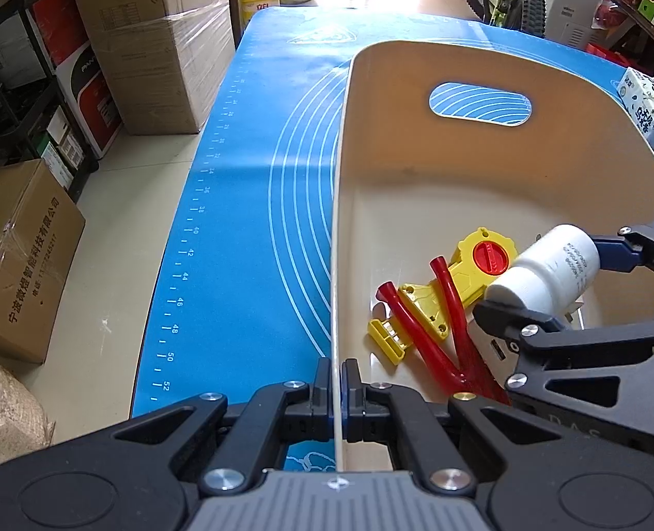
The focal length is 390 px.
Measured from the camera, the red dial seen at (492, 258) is 24 centimeters away.
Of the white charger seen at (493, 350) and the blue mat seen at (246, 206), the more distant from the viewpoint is the blue mat.
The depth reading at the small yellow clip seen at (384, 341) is 22 centimeters.
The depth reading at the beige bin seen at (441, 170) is 29 centimeters.
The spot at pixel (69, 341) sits 69 centimeters from the camera.
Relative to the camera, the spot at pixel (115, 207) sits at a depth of 87 centimeters.
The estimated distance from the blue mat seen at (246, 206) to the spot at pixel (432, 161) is 15 centimeters.
